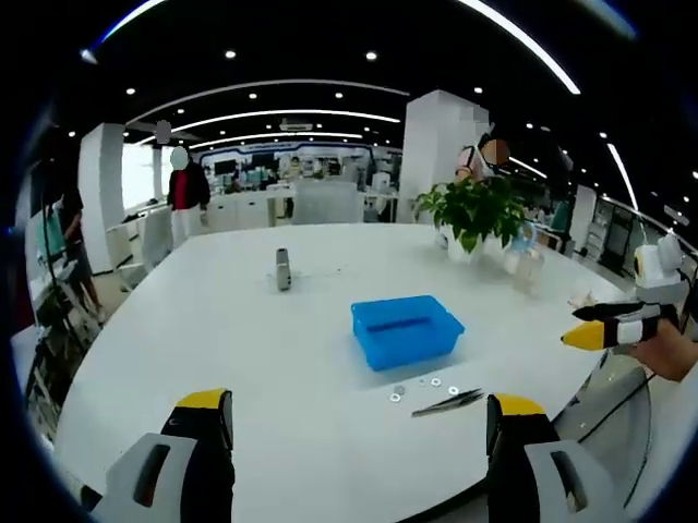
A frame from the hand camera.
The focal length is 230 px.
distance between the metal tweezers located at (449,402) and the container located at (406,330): 173mm
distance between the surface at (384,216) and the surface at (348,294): 3767mm
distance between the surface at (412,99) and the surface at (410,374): 4327mm
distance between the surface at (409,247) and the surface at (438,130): 2772mm
